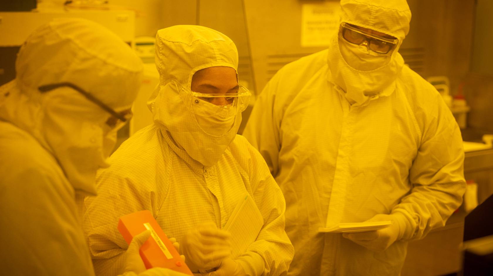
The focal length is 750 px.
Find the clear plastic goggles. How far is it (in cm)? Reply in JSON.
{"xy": [207, 100], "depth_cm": 163.3}
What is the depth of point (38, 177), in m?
1.244
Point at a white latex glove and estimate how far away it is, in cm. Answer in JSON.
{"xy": [378, 235], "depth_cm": 194.9}
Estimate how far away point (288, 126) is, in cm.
209.9
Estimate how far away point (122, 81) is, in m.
1.339
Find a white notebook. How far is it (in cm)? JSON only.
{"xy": [356, 226], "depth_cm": 184.6}
